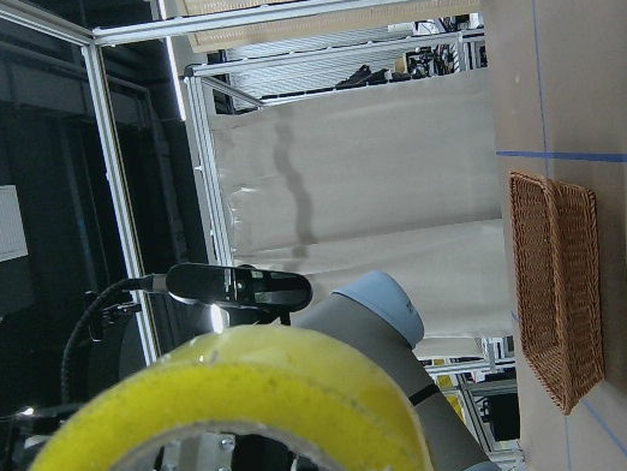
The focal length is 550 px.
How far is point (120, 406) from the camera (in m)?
0.111
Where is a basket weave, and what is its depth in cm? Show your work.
Location: (553, 213)
Endpoints: (551, 180), (565, 413)
Size in the image = sqrt((565 - 551)^2 + (413 - 180)^2) = 233 px
Actual size ≈ 32.1 cm
Depth = focal length * actual size / size in the image = 550 * 32.1 / 233 = 75.8 cm
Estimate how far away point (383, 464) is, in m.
0.108
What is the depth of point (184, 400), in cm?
11.0
